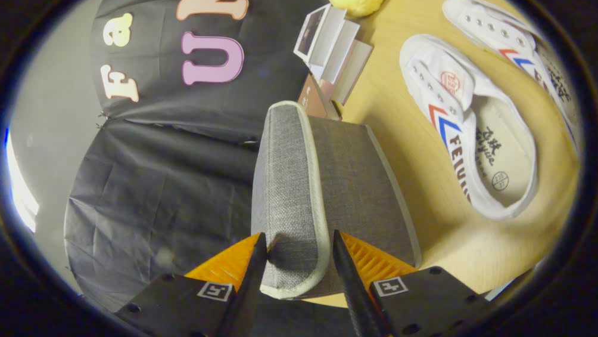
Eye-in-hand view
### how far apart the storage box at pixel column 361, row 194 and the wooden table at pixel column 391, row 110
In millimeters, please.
around 171 millimeters

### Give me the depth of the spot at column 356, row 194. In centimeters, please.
around 20.5 centimeters

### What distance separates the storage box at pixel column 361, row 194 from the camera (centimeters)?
around 20.8 centimeters

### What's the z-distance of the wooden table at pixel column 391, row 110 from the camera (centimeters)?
around 27.4 centimeters

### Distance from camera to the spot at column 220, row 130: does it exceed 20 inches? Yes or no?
yes

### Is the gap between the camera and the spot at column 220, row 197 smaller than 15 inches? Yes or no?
no

